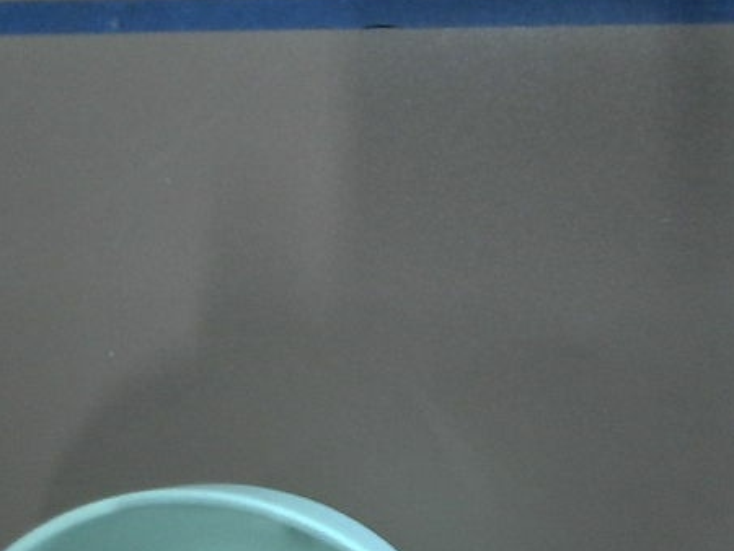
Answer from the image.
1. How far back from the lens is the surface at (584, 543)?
Maybe 19.8 centimeters.
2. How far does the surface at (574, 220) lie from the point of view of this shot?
Approximately 19.9 centimeters.
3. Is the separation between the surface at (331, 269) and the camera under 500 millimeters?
yes
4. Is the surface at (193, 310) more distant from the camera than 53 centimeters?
no
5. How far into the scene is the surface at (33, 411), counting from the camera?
That's 22.9 centimeters.
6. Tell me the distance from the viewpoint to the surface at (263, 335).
About 21.6 centimeters.
